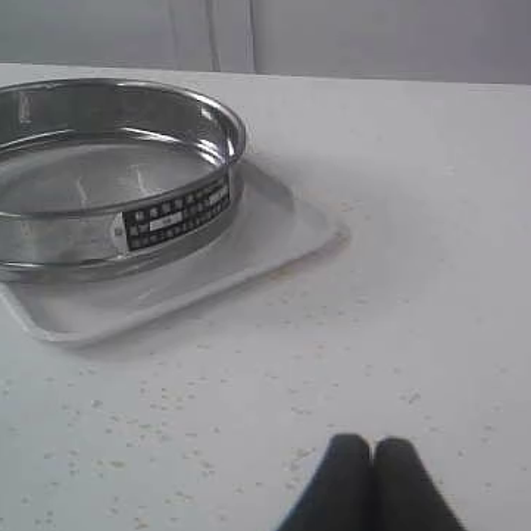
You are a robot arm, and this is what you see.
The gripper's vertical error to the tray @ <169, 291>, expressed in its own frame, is 73 mm down.
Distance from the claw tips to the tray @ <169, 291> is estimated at 325 mm.
